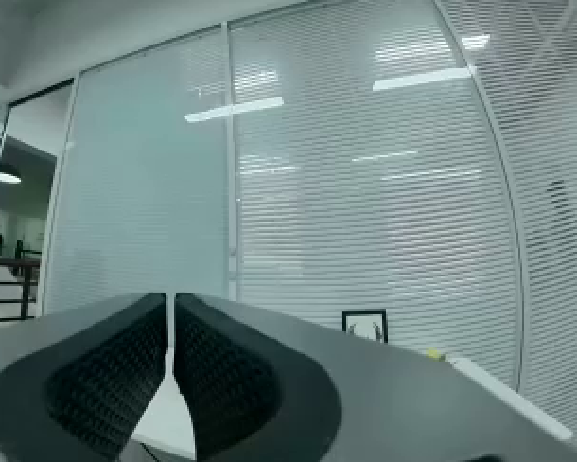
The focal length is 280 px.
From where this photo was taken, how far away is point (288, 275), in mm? 1172 mm
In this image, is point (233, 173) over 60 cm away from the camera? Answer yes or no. yes
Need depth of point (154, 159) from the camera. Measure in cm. 126.6 cm
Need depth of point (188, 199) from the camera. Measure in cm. 123.1 cm
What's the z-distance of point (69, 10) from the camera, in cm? 146.1 cm
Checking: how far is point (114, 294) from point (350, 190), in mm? 1161 mm
